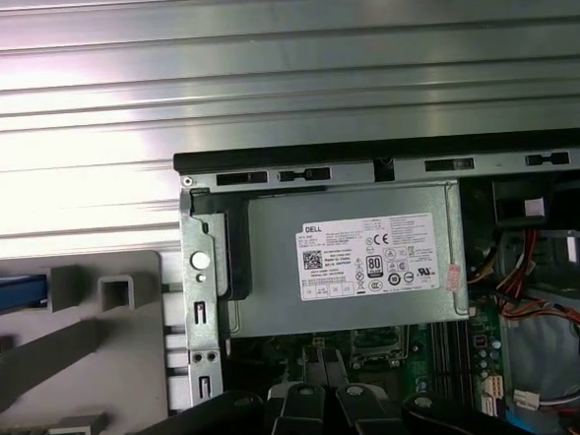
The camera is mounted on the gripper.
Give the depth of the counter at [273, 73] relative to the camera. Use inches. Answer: Estimated at 15.0 in.
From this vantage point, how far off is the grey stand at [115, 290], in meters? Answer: It's 0.343 m away.
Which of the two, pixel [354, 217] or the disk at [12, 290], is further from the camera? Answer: The disk at [12, 290], by depth.
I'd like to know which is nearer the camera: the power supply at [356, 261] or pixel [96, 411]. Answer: The power supply at [356, 261] is in front.
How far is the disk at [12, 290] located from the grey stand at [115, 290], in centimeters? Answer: About 7.6 cm apart.
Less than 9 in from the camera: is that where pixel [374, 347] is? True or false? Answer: false
